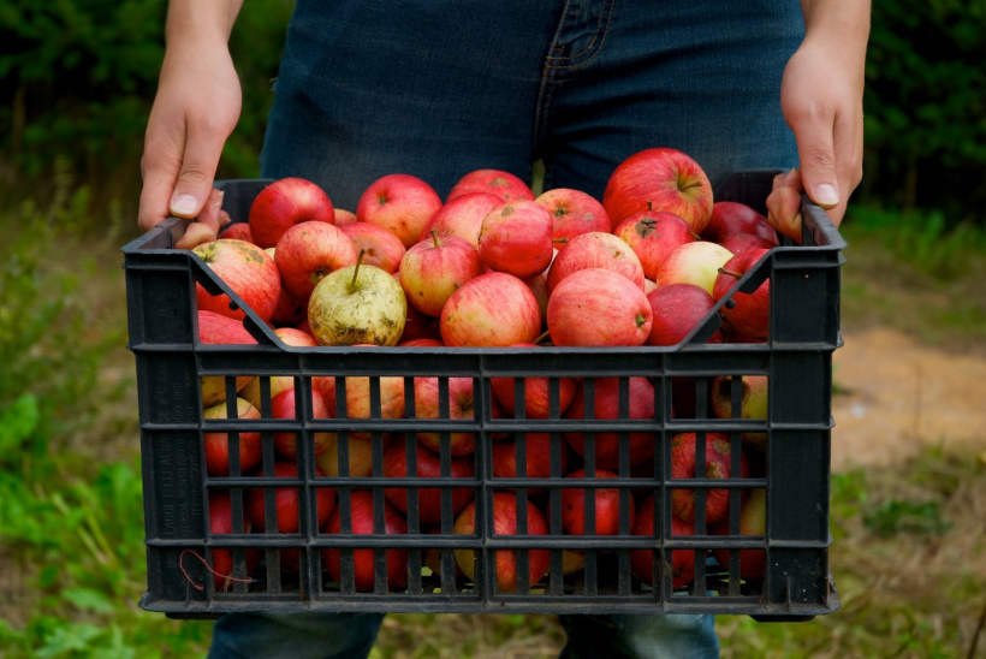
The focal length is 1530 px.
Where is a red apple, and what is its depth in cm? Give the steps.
Pixel: (659, 188)
Edge pixels: (606, 184), (711, 191)
Size in the image = √((711 - 606)² + (191 - 184)²) = 105 px
Actual size ≈ 7.4 cm
Distance = focal length × actual size / size in the image = 1530 × 7.4 / 105 = 107.8 cm
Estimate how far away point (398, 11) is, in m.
1.167
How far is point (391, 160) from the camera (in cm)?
120.4
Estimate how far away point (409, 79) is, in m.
1.185
